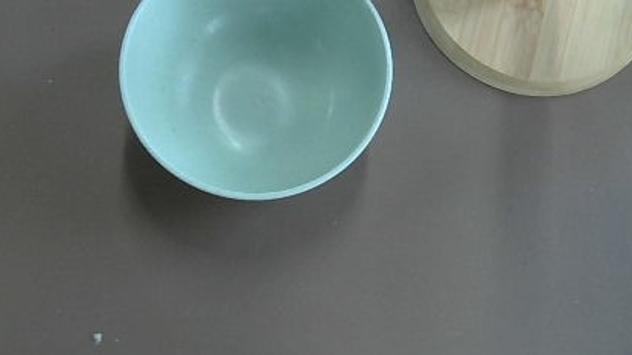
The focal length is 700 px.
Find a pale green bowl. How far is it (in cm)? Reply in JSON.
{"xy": [258, 51], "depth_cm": 39.2}
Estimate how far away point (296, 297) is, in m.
0.382
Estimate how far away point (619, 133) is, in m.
0.407
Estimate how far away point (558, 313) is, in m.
0.385
